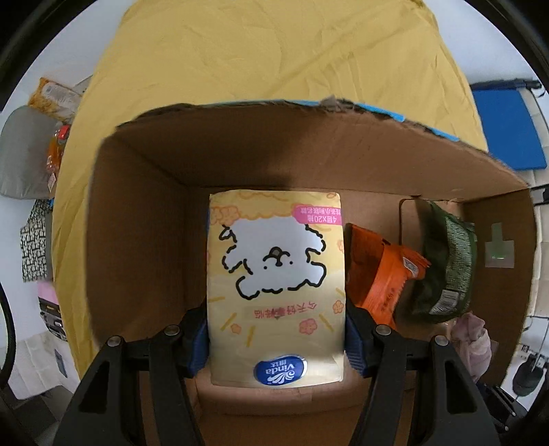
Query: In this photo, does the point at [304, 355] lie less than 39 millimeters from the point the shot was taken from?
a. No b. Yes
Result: a.
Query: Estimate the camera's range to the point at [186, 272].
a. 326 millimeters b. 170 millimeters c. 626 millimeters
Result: b.
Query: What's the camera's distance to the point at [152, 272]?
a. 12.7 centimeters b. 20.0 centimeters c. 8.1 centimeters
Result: a.
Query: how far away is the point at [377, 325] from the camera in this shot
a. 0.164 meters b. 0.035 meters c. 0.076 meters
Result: c.
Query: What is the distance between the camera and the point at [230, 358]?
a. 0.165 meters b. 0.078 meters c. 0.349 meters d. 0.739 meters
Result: b.
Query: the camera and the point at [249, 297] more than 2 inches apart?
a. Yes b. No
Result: a.
